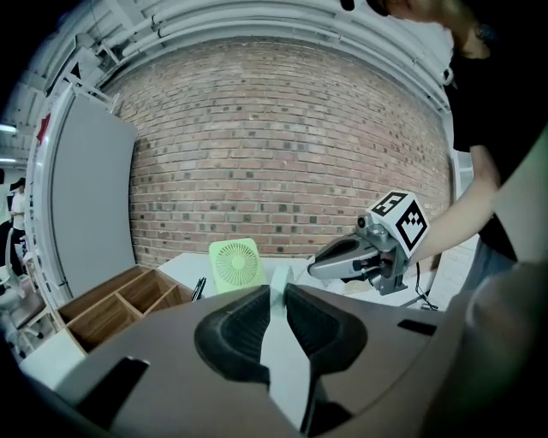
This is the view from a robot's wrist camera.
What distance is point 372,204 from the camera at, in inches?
That's 29.5 in.

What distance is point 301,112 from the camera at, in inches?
That's 25.3 in.

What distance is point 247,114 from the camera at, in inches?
That's 24.4 in.

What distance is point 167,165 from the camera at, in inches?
That's 24.2 in.

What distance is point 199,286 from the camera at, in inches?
That's 8.0 in.

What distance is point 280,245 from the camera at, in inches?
That's 28.7 in.

